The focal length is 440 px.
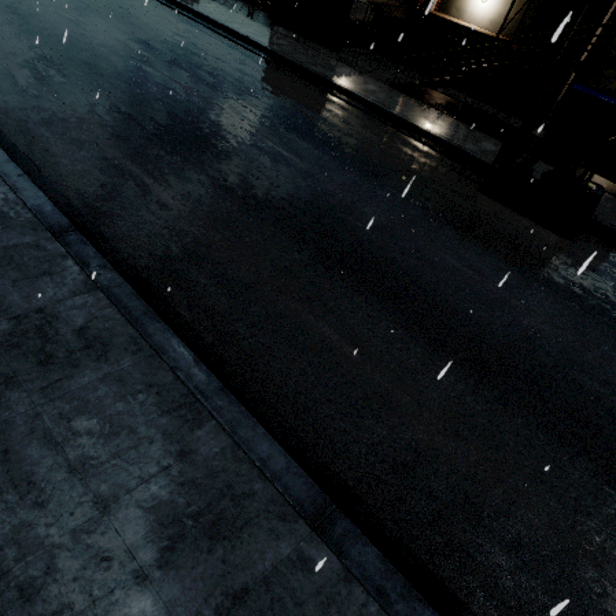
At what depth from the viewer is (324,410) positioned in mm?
5154

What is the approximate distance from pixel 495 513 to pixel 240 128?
10060 millimetres

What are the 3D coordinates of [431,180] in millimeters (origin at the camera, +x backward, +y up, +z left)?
(-11727, 3317, -3220)

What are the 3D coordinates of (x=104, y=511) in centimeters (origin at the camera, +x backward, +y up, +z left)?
(-349, -167, 166)

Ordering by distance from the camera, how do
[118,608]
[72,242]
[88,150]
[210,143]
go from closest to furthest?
[118,608] < [72,242] < [88,150] < [210,143]

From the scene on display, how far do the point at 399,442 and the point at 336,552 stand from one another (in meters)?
1.71

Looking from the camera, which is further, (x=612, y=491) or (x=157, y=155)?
(x=157, y=155)

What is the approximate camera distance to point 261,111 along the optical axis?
12480mm

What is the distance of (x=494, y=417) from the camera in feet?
18.9

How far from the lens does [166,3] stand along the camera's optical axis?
65.1 feet

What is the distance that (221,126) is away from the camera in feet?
35.9

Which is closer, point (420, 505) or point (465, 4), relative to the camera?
point (420, 505)

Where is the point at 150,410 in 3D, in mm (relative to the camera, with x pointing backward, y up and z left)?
(-4282, -1027, 1569)

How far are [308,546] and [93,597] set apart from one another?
1665 mm

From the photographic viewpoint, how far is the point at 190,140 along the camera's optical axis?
9.90 meters

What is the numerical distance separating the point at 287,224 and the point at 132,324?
3.95 m

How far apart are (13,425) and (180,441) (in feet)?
4.79

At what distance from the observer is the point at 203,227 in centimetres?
745

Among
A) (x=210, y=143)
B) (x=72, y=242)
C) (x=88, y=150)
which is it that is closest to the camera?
(x=72, y=242)

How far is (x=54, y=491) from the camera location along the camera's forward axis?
3.50 meters

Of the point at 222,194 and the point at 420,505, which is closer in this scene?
the point at 420,505

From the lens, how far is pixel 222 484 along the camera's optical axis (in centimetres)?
390

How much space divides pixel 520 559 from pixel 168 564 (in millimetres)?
3442
